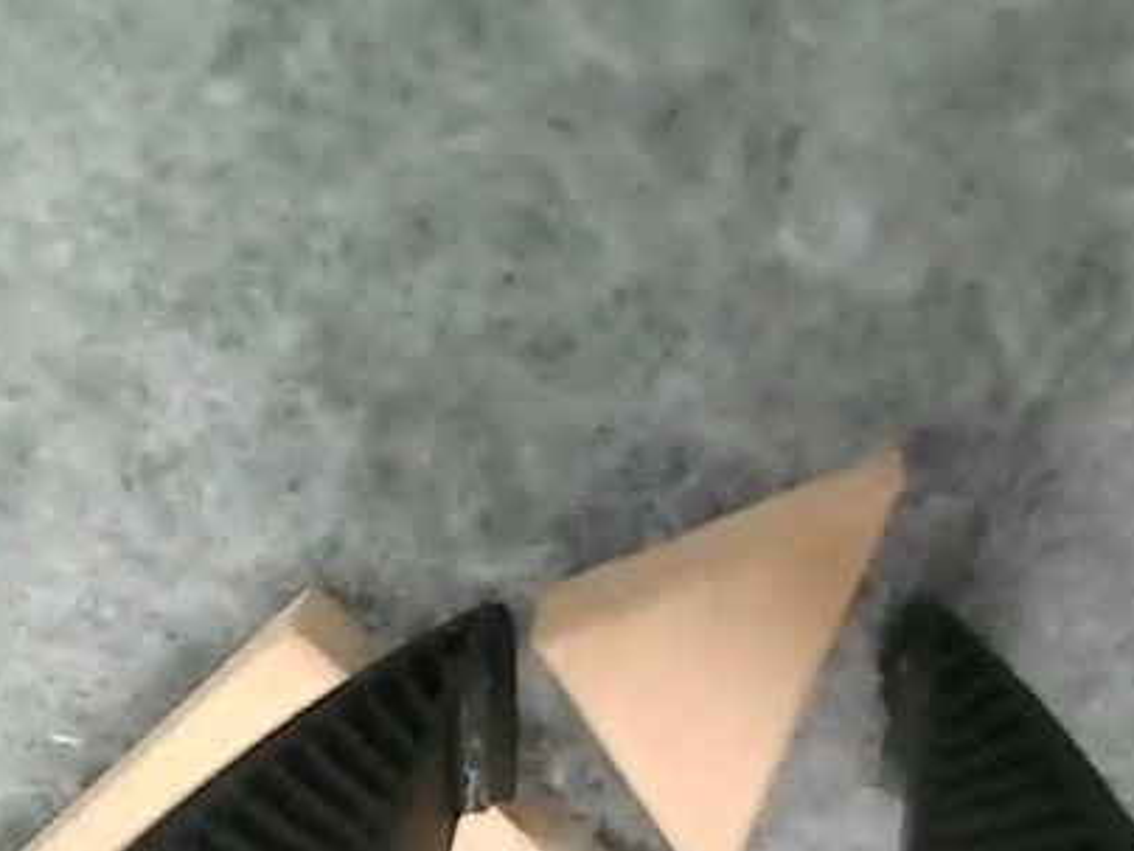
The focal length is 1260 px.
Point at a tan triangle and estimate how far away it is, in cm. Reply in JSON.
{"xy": [734, 594], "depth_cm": 11.2}
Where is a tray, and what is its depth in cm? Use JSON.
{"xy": [220, 728], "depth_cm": 12.0}
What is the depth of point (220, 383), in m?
0.117
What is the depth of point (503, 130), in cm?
10.5
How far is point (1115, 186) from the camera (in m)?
0.101
